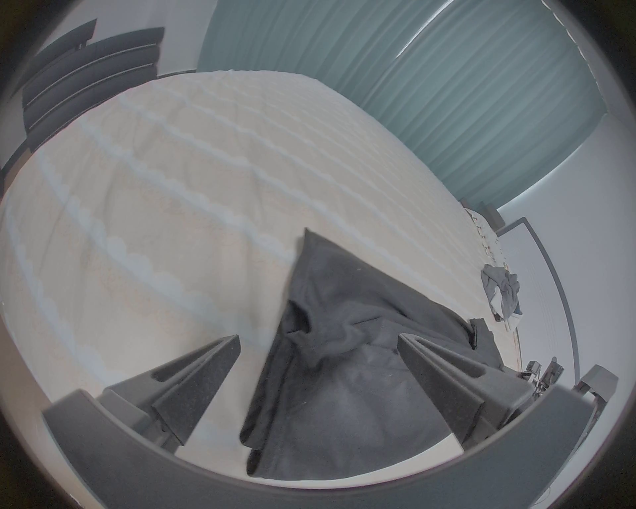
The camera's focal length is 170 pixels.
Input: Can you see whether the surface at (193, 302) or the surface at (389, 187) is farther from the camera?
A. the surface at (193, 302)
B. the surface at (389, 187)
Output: B
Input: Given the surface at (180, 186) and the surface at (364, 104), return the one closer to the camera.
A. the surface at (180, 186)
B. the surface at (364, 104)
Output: A
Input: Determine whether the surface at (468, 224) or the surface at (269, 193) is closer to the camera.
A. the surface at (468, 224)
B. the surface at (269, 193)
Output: B
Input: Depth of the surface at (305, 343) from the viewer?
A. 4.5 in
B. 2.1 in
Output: A
